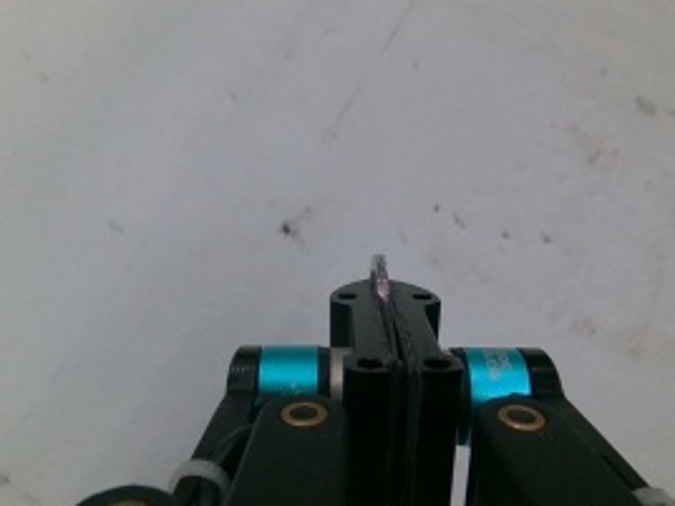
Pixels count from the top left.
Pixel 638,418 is 0.0 inches above the table.
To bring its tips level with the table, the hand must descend 2.3 inches.
